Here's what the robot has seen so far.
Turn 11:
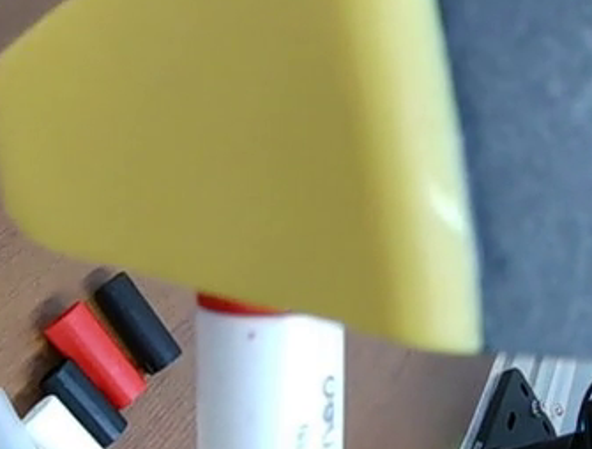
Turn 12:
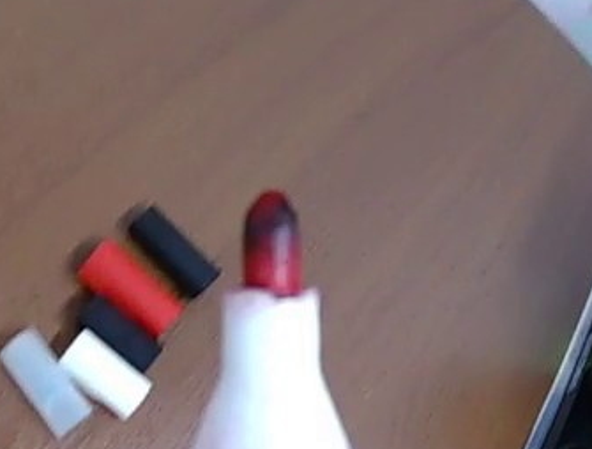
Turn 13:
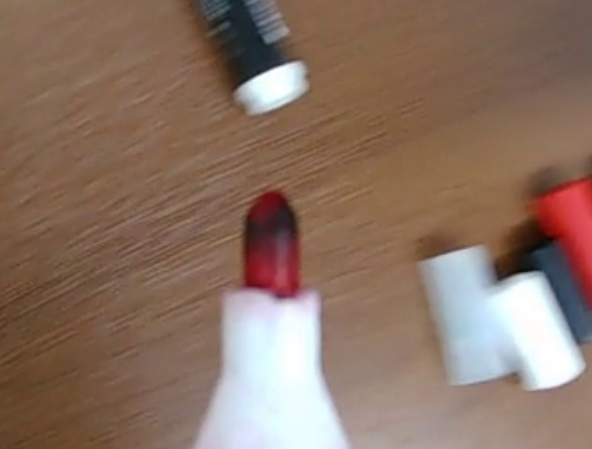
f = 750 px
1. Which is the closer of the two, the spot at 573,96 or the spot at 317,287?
It's the spot at 317,287.
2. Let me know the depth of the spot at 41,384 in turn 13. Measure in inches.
About 6.7 in.
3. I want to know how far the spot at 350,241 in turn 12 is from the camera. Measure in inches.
That's 13.3 in.
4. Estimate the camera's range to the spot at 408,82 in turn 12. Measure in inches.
Its depth is about 16.0 in.
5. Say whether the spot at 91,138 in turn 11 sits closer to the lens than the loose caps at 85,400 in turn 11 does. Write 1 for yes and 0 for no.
1
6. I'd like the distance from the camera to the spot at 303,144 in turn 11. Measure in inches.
Maybe 1.8 in.
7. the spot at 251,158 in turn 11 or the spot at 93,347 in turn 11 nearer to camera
The spot at 251,158 in turn 11 is closer to the camera.
